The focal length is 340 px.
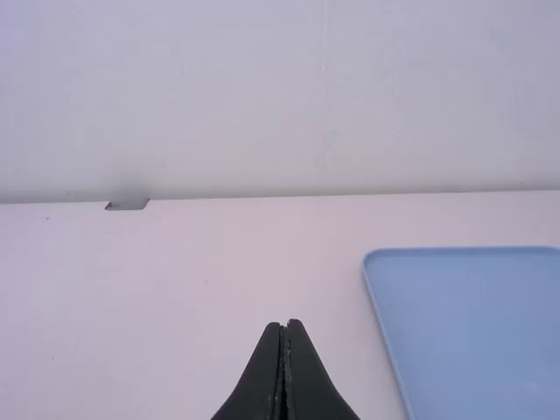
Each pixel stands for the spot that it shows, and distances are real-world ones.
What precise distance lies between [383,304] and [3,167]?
63.9cm

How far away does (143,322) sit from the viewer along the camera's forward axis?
0.351 meters

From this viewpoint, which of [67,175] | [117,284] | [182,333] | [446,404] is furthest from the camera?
[67,175]

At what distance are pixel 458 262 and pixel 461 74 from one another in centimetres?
29.0

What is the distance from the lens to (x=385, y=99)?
529 millimetres

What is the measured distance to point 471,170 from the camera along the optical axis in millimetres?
590

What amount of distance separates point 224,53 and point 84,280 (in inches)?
14.03

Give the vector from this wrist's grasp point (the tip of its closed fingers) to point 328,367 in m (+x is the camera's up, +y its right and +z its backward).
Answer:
(-0.102, 0.042, -0.210)

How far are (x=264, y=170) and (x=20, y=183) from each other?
1.390ft

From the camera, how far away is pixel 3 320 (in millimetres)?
354

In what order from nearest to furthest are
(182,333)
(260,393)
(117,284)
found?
(260,393), (182,333), (117,284)

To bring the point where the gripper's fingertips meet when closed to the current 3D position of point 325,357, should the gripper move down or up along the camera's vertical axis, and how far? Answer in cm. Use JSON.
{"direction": "down", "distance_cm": 9.7}

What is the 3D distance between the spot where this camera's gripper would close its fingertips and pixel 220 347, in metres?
0.253

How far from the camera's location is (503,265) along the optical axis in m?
0.413

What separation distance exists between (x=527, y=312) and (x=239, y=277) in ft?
1.018

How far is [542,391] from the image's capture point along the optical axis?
27.9 centimetres

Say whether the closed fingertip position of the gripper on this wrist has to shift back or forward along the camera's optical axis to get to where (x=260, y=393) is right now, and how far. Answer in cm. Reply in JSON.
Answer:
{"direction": "back", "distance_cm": 3.6}

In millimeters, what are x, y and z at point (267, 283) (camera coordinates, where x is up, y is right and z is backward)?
(-81, -16, -399)

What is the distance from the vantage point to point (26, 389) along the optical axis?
0.947ft

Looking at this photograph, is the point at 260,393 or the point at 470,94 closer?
the point at 260,393

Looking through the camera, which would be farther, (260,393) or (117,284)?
(117,284)

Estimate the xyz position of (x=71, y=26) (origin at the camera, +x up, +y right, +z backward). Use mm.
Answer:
(259, -290, -470)

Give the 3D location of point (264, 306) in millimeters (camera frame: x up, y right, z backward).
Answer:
(-99, -18, -368)

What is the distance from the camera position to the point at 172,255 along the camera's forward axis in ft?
1.471

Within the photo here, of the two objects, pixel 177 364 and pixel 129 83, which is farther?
pixel 129 83

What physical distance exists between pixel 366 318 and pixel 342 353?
0.052 m

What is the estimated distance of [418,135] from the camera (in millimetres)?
558
